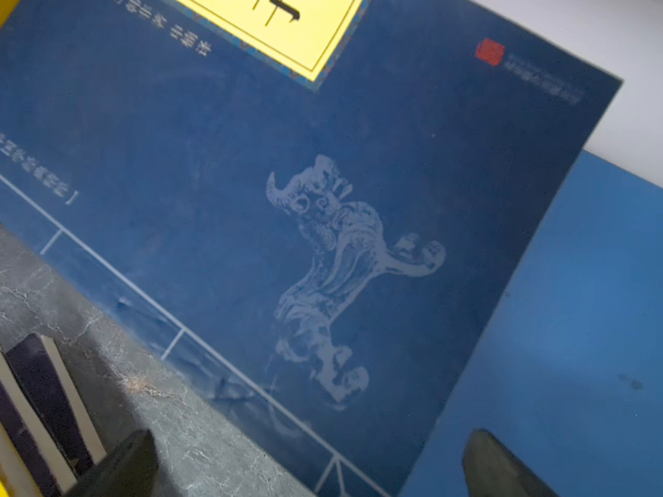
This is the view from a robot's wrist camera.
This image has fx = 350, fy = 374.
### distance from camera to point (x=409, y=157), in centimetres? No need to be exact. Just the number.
11

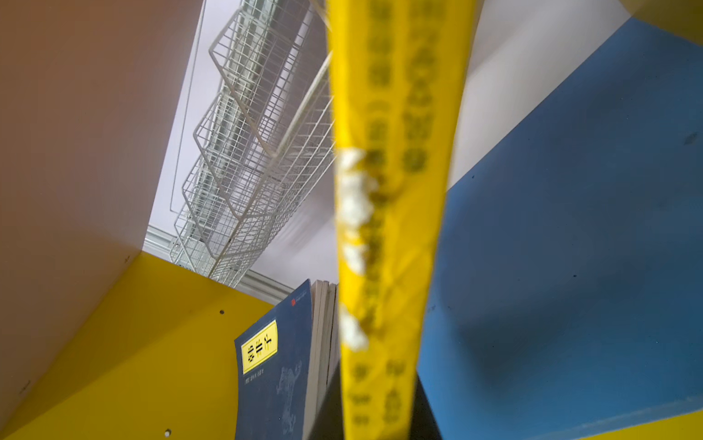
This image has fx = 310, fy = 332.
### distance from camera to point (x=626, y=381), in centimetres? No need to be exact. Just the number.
13

